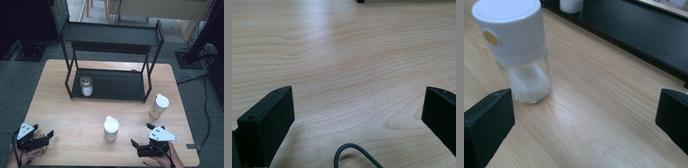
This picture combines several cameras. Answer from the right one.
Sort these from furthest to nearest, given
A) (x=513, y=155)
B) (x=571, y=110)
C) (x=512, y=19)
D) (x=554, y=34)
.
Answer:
(x=554, y=34) → (x=571, y=110) → (x=513, y=155) → (x=512, y=19)

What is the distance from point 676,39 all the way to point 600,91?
0.21 metres

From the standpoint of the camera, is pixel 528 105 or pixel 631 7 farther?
pixel 631 7

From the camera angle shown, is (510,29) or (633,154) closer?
(510,29)

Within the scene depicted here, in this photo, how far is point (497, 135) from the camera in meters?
0.07

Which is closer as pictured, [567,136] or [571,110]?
[567,136]

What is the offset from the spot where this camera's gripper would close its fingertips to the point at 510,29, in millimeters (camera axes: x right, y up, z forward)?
(-59, 51, 9)

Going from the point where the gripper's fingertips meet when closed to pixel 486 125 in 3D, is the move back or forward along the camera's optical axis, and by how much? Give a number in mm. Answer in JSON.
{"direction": "back", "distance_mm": 49}

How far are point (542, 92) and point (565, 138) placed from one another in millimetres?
67

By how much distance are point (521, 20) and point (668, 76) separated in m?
0.26

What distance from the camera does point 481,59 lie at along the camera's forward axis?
0.27 metres

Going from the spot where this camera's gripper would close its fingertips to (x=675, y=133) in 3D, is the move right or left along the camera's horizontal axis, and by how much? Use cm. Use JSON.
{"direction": "right", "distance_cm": 4.5}

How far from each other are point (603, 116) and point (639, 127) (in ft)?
0.16

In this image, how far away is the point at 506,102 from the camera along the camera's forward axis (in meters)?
0.08

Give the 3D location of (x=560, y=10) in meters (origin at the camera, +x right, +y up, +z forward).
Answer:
(-0.039, 0.180, 0.371)

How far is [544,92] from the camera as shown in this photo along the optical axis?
21.0cm

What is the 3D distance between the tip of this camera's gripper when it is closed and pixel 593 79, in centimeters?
14.6

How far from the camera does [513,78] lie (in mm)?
170

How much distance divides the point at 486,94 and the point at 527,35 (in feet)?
0.48

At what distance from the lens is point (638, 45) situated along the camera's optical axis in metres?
0.30

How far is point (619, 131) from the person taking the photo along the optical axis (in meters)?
0.20

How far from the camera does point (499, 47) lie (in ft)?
0.44

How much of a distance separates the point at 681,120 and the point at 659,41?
0.933 feet

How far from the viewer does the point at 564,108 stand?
21.8 cm

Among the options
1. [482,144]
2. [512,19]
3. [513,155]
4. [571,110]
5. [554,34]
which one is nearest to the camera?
[482,144]

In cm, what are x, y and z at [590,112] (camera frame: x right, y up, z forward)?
(2.0, -4.0, 21.6)

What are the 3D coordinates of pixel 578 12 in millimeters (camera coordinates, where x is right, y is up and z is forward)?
(6, 175, 374)
